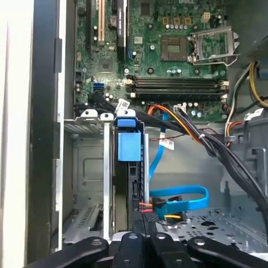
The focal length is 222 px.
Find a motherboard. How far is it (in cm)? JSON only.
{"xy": [163, 50], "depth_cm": 35.7}
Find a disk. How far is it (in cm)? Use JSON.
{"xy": [129, 168], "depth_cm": 20.8}
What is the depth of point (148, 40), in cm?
35.8
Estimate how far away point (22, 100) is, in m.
0.362
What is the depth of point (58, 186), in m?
0.190
